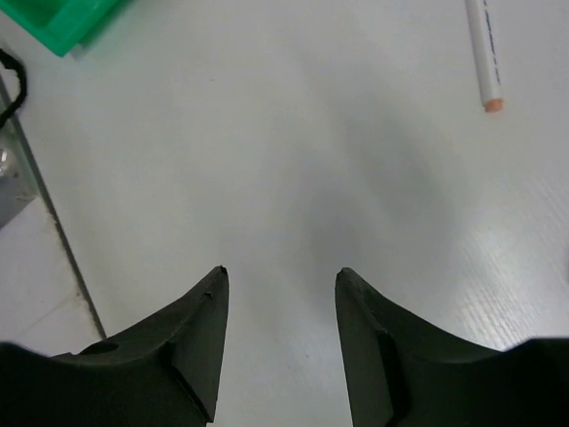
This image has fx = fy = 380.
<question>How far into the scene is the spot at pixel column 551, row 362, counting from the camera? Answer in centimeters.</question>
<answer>3.5 centimeters.</answer>
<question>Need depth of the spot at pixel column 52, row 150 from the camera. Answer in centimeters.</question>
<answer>44.6 centimeters.</answer>
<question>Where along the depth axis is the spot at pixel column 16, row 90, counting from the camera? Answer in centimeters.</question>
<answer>47.2 centimeters.</answer>
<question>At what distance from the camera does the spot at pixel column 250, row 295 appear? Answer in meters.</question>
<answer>0.344 meters.</answer>
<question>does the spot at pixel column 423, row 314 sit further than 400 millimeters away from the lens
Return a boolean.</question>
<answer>False</answer>
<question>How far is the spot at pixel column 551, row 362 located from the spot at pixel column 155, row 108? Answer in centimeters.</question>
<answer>40.8 centimeters.</answer>
